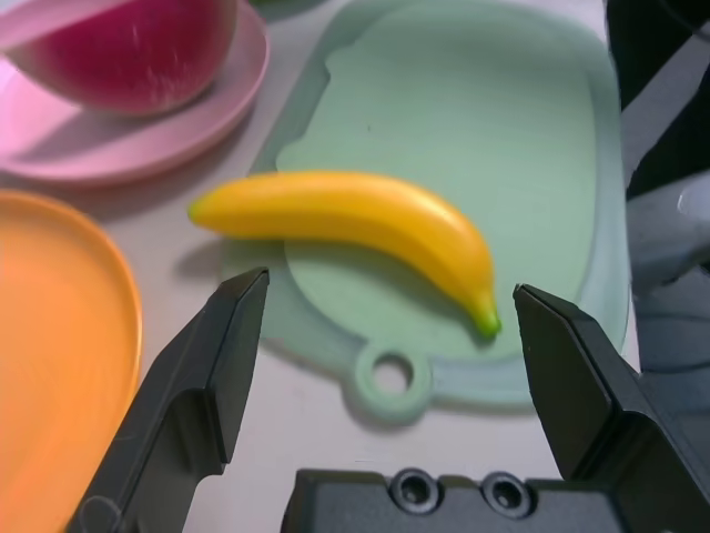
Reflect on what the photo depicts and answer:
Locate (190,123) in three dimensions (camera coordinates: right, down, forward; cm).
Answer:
(-10.4, -9.2, 27.7)

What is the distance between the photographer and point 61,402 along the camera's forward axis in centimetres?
19.0

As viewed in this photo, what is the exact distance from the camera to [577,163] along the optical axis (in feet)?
0.88

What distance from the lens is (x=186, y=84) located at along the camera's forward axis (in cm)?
27.2

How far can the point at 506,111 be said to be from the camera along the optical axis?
0.29m

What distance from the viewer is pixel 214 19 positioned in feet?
0.85

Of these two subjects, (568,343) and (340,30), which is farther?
(340,30)

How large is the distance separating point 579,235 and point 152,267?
23.1 cm

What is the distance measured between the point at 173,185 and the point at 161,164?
20mm

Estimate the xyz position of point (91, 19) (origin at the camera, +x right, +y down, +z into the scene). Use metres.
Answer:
(-0.138, -0.131, 0.228)

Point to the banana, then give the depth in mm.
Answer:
(356, 217), 209 mm

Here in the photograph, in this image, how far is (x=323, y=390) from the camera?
197mm

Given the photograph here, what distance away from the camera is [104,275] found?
8.40 inches

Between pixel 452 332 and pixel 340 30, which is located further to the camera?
pixel 340 30

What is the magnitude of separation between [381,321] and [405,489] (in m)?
0.15

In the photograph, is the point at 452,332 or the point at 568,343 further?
the point at 452,332

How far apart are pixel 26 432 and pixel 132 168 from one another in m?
0.13

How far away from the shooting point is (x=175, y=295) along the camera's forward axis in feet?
0.73
